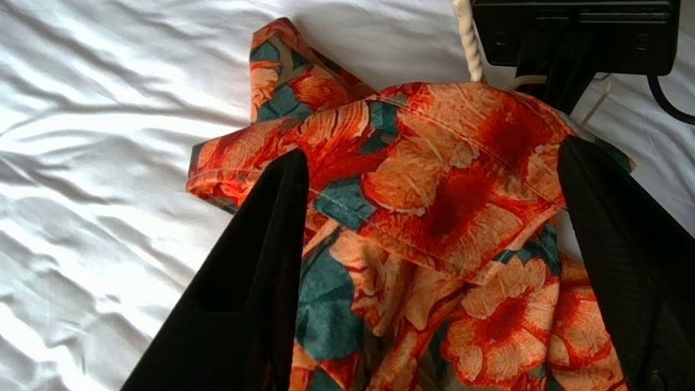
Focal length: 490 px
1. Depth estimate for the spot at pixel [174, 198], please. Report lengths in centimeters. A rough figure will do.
About 46cm.
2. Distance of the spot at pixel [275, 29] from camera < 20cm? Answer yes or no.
No.
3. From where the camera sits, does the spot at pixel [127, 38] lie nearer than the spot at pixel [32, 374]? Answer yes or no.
No.
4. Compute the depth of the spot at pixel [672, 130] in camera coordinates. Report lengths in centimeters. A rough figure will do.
About 46cm.
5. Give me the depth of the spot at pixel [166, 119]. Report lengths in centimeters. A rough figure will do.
About 49cm.
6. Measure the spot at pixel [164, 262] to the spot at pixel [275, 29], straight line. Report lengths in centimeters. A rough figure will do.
About 23cm.
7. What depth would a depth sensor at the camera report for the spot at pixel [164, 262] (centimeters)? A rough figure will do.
About 43cm.
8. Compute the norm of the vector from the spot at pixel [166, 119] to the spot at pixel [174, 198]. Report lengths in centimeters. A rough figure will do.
About 9cm.
